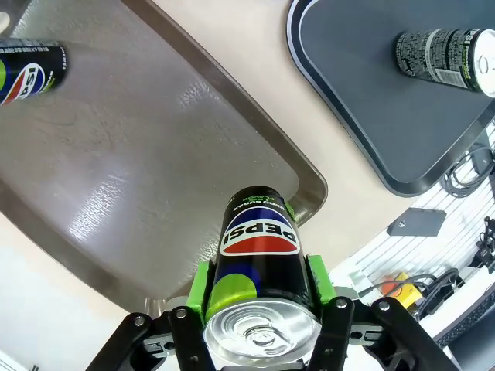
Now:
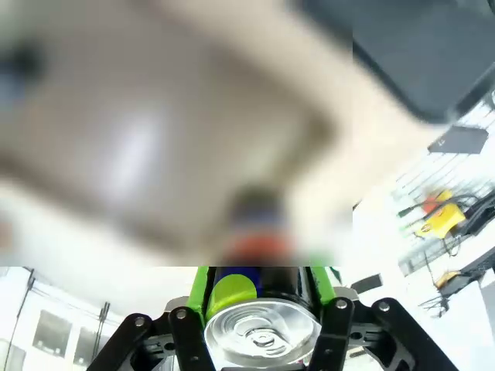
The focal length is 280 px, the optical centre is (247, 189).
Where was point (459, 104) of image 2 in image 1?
[428, 177]
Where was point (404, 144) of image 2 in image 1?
[376, 214]
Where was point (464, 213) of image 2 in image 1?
[421, 292]
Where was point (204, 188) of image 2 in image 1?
[184, 242]
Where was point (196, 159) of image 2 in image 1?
[184, 210]
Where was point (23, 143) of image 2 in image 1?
[8, 154]
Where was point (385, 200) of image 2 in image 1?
[345, 281]
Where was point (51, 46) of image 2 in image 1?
[75, 60]
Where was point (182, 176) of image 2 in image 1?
[165, 226]
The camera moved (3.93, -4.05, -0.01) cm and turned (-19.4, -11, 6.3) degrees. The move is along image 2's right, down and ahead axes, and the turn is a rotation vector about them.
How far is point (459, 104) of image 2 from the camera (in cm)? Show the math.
Match in image 1: (428, 177)
Lens distortion: too large to triangulate
Estimated depth ≈ 22.4 cm
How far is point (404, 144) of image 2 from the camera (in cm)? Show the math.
Match in image 1: (376, 214)
Lens distortion: too large to triangulate
Estimated depth ≈ 26.7 cm
